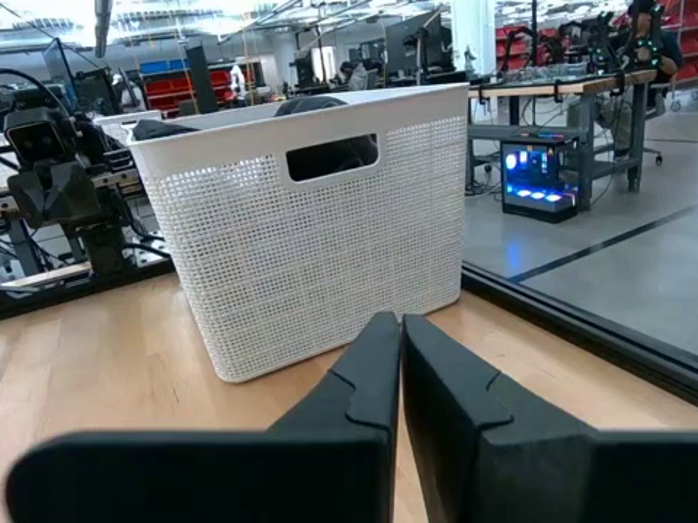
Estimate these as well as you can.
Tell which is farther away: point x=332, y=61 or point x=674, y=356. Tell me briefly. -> It would be point x=332, y=61.
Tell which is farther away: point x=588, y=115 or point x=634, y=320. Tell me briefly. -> It would be point x=588, y=115.
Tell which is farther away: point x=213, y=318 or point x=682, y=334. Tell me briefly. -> It would be point x=682, y=334.
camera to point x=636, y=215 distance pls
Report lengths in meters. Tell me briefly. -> Maybe 3.09 m.
